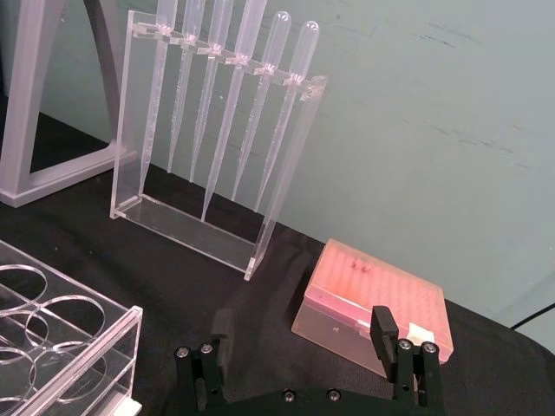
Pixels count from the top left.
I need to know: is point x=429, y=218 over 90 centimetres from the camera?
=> nope
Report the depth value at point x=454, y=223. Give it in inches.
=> 26.4 inches
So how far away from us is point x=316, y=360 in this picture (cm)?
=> 28.2 centimetres
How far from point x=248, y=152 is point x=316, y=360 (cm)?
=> 18.7 centimetres
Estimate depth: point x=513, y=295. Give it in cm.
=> 69.8 centimetres
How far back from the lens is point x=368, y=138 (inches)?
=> 25.7 inches
